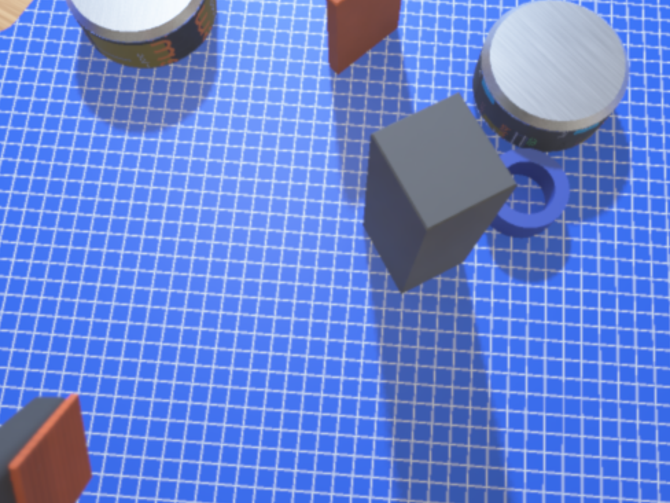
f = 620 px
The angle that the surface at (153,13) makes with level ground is 0 deg.
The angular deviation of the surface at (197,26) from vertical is 0 deg.
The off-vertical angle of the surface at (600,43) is 90 deg.
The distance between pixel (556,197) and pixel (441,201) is 13.2 cm.
